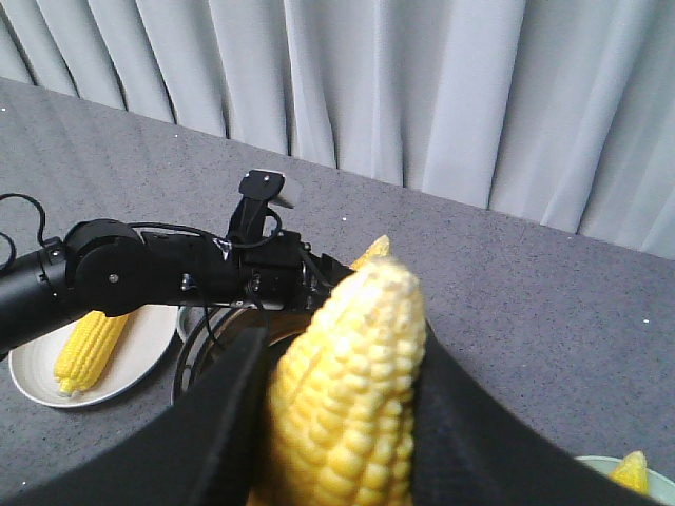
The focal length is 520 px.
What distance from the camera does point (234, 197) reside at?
2.702 ft

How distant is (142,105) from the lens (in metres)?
0.992

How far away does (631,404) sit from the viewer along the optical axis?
54.6cm

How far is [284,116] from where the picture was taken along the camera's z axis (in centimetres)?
84.7

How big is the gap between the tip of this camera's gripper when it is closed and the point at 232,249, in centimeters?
29.1

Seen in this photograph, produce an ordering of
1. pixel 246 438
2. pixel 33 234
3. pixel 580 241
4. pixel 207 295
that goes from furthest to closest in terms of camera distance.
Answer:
pixel 33 234, pixel 580 241, pixel 207 295, pixel 246 438

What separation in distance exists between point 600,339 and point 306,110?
1.642 feet

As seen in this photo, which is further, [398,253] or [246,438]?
[398,253]

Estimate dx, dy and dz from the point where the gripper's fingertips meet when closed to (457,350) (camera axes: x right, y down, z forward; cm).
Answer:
(14.0, 10.2, 48.5)

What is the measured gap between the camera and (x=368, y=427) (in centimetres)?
7.7

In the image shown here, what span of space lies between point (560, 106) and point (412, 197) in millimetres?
252

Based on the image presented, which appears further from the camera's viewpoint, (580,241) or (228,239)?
(580,241)

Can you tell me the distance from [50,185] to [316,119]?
470 millimetres

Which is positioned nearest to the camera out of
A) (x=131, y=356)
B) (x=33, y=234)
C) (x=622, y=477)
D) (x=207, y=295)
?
(x=207, y=295)

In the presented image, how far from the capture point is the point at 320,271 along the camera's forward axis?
41.9 centimetres

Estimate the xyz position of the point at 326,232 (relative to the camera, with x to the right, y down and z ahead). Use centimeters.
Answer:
(-1.5, -0.7, 75.5)

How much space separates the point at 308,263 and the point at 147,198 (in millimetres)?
515

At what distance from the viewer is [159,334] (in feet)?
2.090

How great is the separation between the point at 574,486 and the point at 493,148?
659mm

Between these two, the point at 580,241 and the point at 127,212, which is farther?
the point at 127,212

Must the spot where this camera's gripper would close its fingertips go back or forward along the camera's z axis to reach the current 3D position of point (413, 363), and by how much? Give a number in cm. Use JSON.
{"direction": "back", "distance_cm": 2.5}

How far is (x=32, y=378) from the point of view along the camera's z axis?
60.8 centimetres

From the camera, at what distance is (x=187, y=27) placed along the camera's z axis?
0.799 m

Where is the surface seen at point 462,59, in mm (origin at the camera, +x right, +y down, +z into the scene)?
(148, -211, 615)

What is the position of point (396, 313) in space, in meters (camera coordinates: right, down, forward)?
(0.011, 0.014, 0.096)

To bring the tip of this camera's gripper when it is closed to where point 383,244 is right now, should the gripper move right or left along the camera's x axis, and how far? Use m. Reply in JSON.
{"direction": "right", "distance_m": 0.044}

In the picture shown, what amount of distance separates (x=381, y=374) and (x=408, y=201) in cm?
71.6
